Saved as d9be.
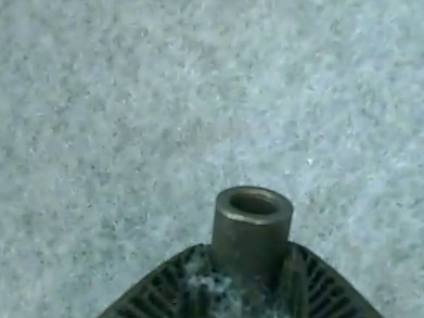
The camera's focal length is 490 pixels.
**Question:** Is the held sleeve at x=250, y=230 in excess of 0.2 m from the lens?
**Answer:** no

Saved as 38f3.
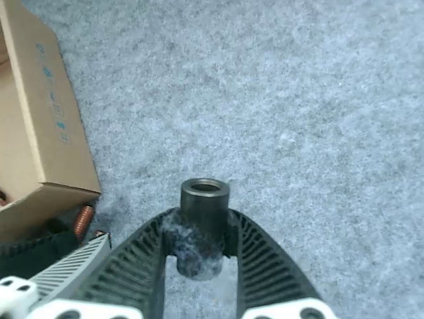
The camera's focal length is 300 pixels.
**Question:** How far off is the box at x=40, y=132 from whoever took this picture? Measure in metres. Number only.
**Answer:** 0.174

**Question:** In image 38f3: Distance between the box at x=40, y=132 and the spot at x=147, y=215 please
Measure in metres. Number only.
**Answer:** 0.080

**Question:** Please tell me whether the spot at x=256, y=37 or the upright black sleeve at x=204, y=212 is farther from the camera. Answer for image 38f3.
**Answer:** spot at x=256, y=37

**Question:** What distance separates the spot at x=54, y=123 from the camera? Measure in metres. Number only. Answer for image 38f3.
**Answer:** 0.190

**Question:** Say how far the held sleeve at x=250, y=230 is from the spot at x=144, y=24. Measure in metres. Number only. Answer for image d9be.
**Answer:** 0.109

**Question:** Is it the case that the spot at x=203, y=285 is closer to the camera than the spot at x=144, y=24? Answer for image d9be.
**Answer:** yes

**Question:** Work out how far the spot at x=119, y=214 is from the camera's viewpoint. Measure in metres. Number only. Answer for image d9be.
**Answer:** 0.188

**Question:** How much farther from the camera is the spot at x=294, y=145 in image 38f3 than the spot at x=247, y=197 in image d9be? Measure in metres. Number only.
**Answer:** 0.062

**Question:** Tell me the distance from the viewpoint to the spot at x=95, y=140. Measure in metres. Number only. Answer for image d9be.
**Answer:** 0.195

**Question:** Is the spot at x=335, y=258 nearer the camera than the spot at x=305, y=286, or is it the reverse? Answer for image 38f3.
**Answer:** spot at x=305, y=286

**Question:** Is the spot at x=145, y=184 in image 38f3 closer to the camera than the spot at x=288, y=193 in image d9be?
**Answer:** no

